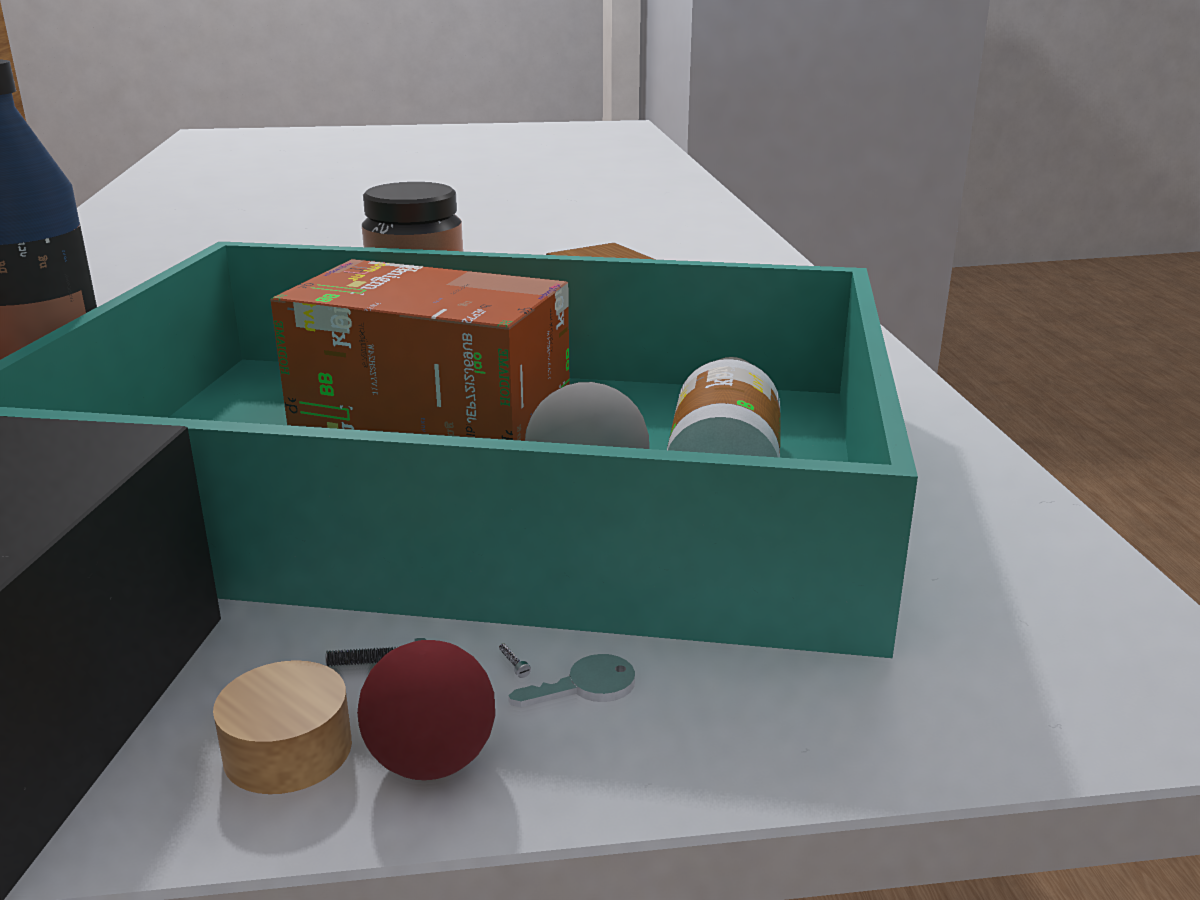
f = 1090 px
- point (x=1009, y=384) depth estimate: 247.4 centimetres
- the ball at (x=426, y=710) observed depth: 32.3 centimetres
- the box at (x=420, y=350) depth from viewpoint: 53.5 centimetres
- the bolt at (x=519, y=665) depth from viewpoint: 39.1 centimetres
